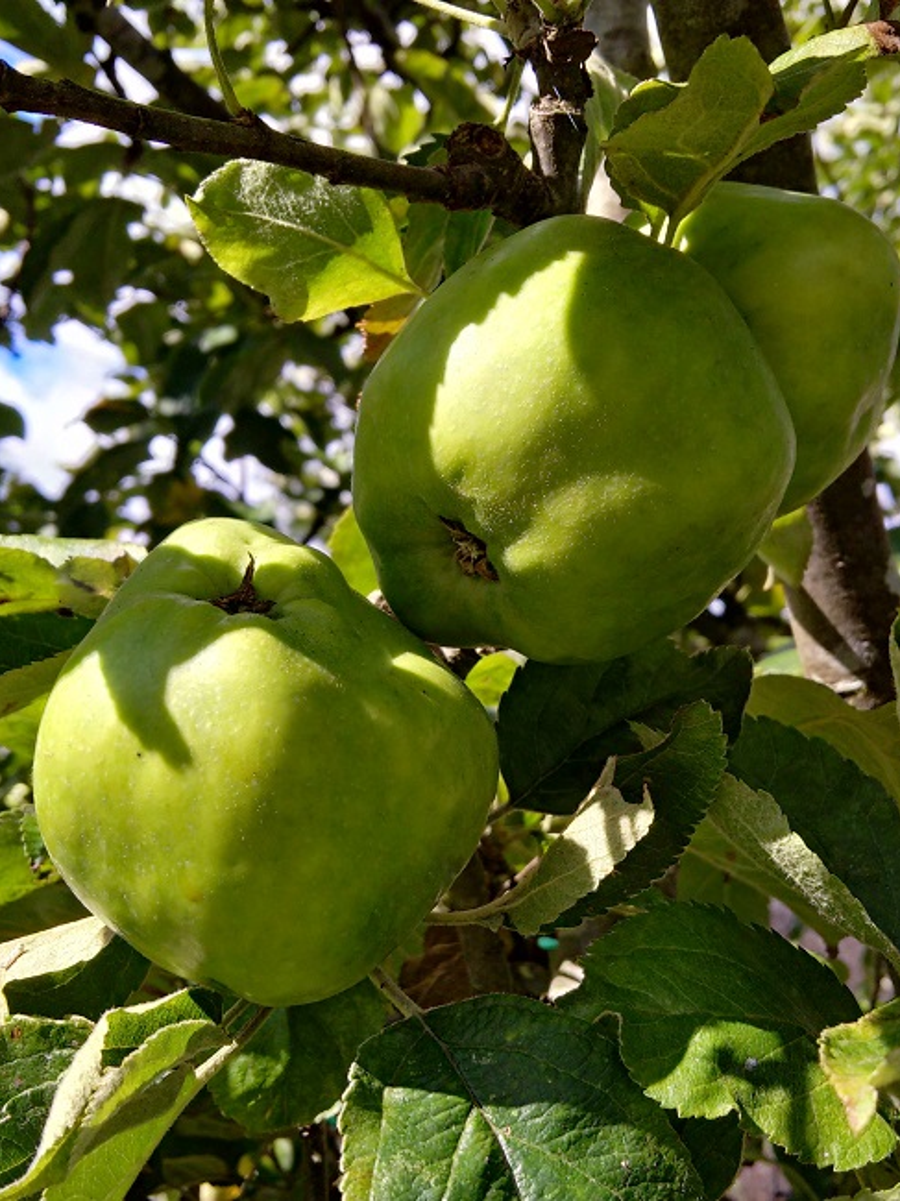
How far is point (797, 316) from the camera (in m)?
0.290
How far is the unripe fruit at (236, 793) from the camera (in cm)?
26.2
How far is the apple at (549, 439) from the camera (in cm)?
27.3
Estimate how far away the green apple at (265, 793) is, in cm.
26.2
